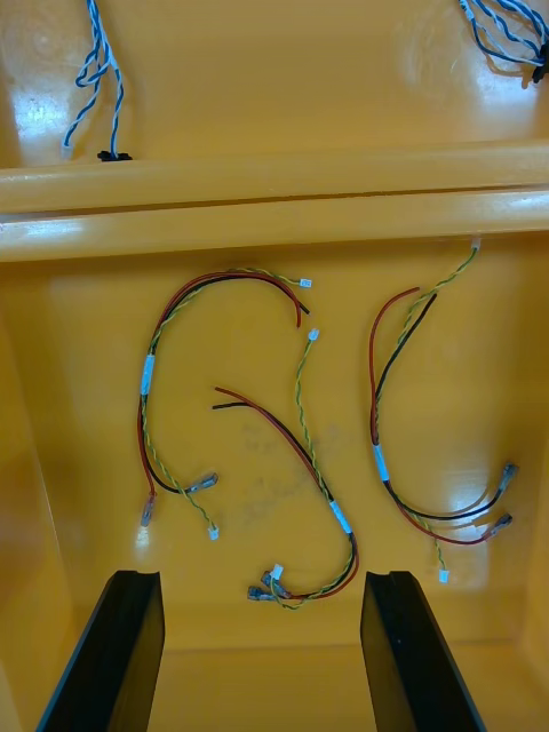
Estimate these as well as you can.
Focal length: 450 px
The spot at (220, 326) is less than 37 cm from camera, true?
Yes

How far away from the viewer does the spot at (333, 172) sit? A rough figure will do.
16 cm

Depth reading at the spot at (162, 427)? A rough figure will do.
26 cm

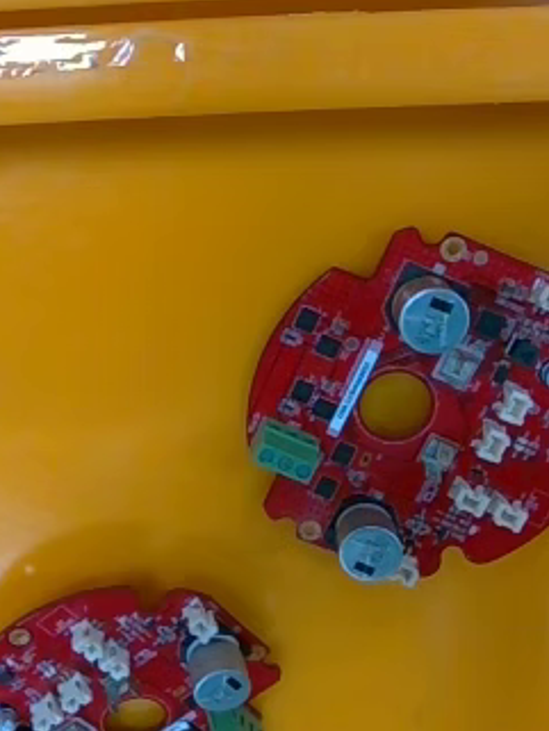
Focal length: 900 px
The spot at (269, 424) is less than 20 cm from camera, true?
No

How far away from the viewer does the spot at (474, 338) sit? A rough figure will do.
23 cm

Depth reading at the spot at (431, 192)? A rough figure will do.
23 cm

